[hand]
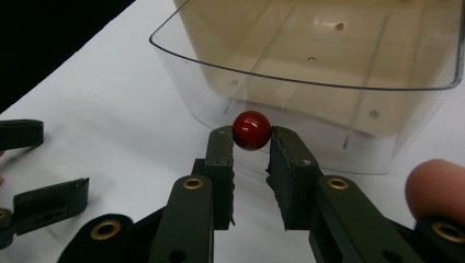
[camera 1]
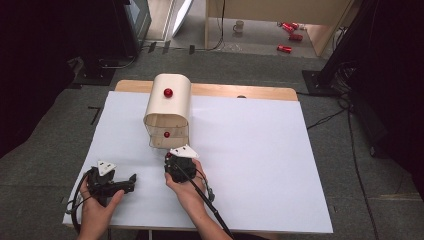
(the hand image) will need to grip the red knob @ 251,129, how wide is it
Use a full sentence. In reality, the red knob @ 251,129 is 1.6 centimetres wide.
